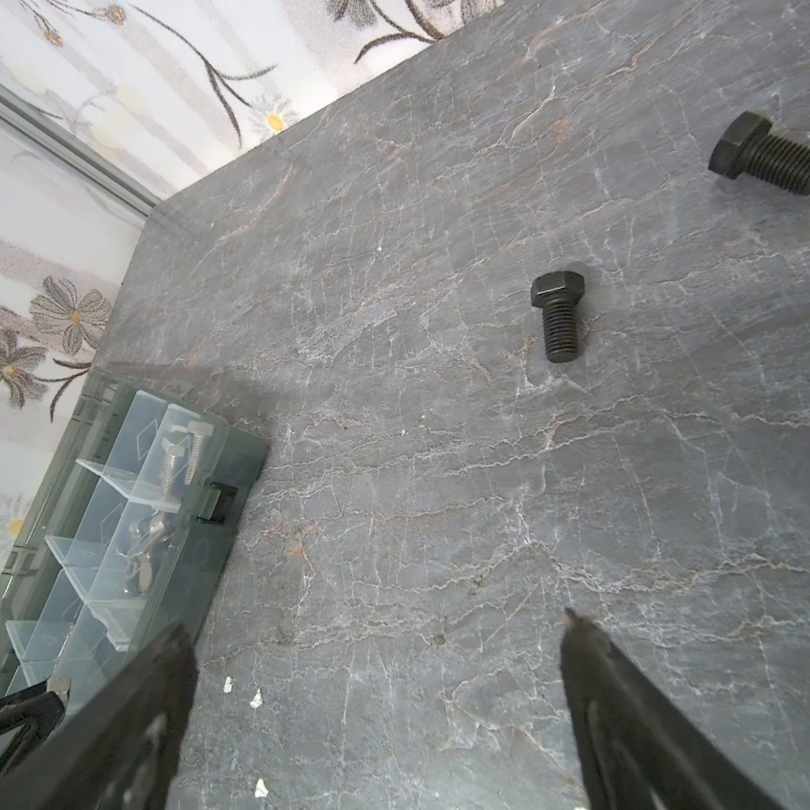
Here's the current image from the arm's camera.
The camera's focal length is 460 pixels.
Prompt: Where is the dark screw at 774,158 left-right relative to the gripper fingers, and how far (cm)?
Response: 17.2 right

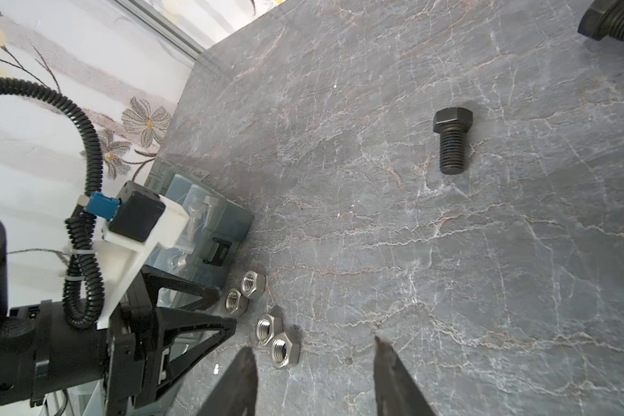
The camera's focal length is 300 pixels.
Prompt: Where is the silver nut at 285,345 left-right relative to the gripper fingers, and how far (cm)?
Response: 2.1 left

